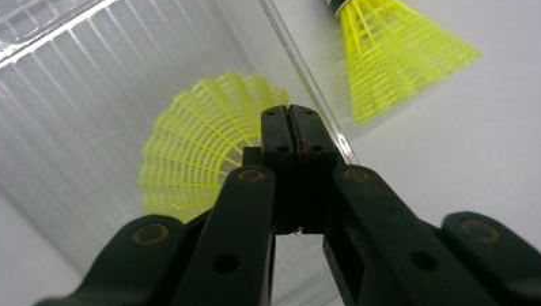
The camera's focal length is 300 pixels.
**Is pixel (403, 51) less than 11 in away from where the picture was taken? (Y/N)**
Y

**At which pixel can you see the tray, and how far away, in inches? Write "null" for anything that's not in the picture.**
(222, 45), 6 in

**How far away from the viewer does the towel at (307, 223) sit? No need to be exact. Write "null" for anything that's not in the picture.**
null

